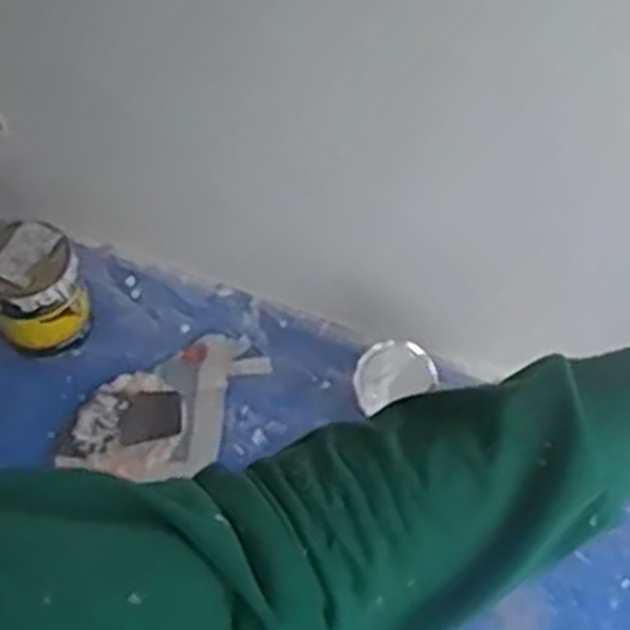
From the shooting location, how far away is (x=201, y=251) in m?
1.927

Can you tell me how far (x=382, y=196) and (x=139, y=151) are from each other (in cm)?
47.0

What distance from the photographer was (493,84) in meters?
1.717

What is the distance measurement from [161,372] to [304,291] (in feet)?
1.078

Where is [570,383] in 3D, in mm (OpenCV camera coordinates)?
(103, 28, 392)

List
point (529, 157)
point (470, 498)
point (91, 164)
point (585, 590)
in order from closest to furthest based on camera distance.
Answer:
1. point (470, 498)
2. point (585, 590)
3. point (529, 157)
4. point (91, 164)

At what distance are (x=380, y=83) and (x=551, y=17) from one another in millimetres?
356

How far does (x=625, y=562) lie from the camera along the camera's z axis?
5.053ft

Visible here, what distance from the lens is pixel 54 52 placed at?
183.4 cm

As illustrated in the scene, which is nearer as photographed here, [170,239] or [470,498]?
[470,498]

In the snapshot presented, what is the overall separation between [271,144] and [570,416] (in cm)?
152.3

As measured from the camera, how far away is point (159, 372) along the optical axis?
5.698 feet

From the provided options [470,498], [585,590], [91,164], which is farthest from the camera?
[91,164]

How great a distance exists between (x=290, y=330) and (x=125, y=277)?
33.1 centimetres

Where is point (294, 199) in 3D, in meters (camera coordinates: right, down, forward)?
(-0.038, -0.220, 1.882)

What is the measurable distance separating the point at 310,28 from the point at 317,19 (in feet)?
0.063

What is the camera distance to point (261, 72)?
1814mm

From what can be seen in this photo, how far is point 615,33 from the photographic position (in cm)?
154.7

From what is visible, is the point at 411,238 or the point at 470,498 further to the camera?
the point at 411,238

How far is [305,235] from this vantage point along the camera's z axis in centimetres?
189.7

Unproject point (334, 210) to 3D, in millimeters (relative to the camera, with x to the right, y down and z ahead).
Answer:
(37, -197, 1858)

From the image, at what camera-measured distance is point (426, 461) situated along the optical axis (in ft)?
1.348
